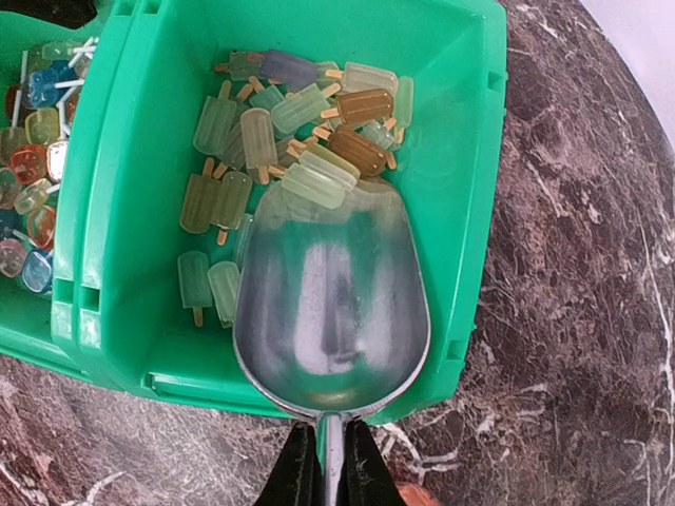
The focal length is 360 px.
Q: depth from camera for the spot at (512, 350)
Report lengths in m. Digits only.
A: 0.195
Q: depth from camera for the spot at (135, 105)
Report lengths in m. Digits only.
A: 0.084
Q: depth from camera for the spot at (399, 453)
Report lengths in m. Digits only.
A: 0.183
Q: depth from camera for the spot at (327, 304)
Report lengths in m. Digits only.
A: 0.119
Q: depth from camera for the spot at (532, 178)
Report lengths in m. Digits only.
A: 0.206
Q: depth from camera for the spot at (424, 444)
Report lengths in m. Digits only.
A: 0.185
Q: I need to know: is the spot at (439, 365) over 0.069 m from the camera?
A: yes
